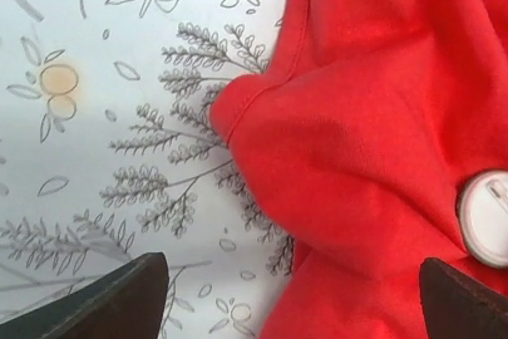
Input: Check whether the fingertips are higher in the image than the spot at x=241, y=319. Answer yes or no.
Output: yes
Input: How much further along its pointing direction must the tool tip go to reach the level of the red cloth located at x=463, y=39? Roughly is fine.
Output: 85 mm
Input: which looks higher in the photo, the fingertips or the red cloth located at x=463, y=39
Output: the red cloth located at x=463, y=39
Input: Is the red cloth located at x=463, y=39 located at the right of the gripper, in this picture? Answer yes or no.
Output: yes
